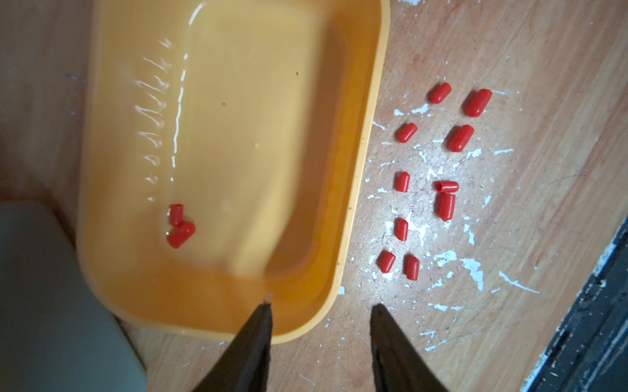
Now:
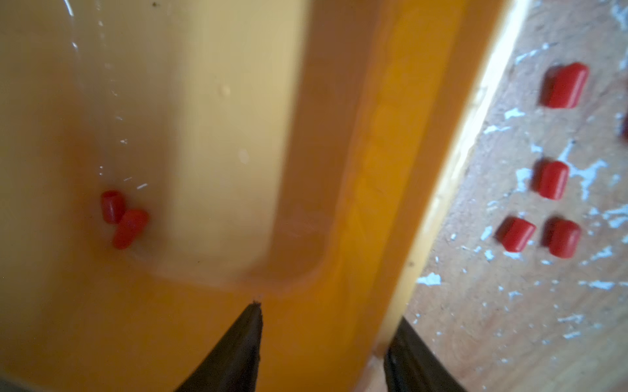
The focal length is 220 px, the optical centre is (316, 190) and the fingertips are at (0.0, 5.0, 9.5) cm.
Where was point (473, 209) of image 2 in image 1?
[363, 242]
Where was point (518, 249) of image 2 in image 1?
[387, 270]
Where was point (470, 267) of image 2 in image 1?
[363, 283]
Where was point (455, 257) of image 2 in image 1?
[354, 274]
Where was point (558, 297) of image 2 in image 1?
[417, 315]
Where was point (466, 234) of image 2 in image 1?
[360, 259]
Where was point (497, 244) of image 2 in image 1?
[378, 268]
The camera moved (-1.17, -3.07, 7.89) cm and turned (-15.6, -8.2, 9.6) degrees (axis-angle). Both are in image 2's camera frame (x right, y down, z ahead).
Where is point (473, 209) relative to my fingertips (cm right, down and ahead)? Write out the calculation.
In image 1: (363, 242)
Lens distortion: small
Corrected for the turn = (363, 242) rotated by (15.6, 8.2, -9.6) degrees = (399, 171)
Disparity in x = 399 - 473 = -74 px
Pixels from centre = 399 - 316 = 83 px
Depth = (focal length * move right - pixels from centre * move ahead) / disparity = (220 * (-1.17) - 83 * 7.89) / (-74) = (-257.4 - 654.87) / (-74) = -912.27 / (-74) = 12.3 cm
Right of the camera = (x - centre x) * depth / focal length = (473 - 316) * 12.3 / 220 = 8.8 cm
Down from the camera = (y - centre y) * depth / focal length = (209 - 190) * 12.3 / 220 = 1.1 cm
Offset = (right, down, depth) - fingertips = (8.8, 1.1, 12.3) - (0.0, 5.0, 9.5) = (8.8, -3.9, 2.8) cm
Is that point where the fingertips would close? no
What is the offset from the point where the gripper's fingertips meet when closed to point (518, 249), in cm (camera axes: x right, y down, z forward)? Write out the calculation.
In image 1: (387, 270)
Lens distortion: small
Corrected for the turn = (387, 270) rotated by (15.6, 8.2, -9.6) degrees = (427, 194)
Disparity in x = 427 - 518 = -91 px
Pixels from centre = 427 - 316 = 111 px
Depth = (focal length * move right - pixels from centre * move ahead) / disparity = (220 * (-1.17) - 111 * 7.89) / (-91) = (-257.4 - 875.79) / (-91) = -1133.19 / (-91) = 12.5 cm
Right of the camera: about 11.5 cm
Down from the camera: about 3.1 cm
Offset = (right, down, depth) - fingertips = (11.5, 3.1, 12.5) - (0.0, 5.0, 9.5) = (11.5, -1.9, 3.0) cm
Is that point where the fingertips would close? no
